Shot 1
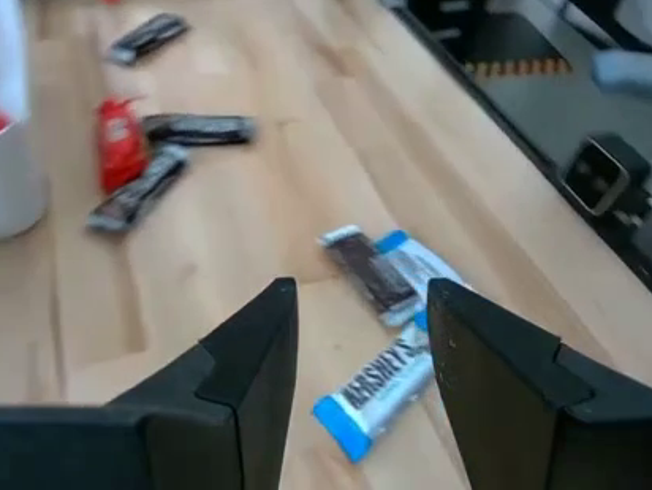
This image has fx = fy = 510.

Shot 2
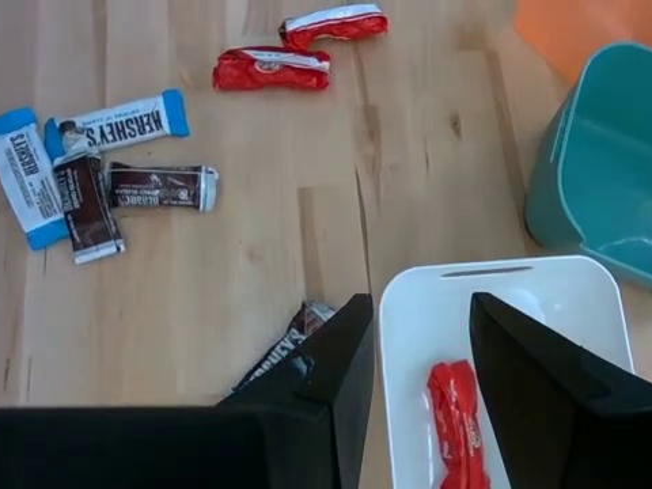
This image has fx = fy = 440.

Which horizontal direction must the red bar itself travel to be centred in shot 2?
left

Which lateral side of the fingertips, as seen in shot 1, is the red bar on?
left

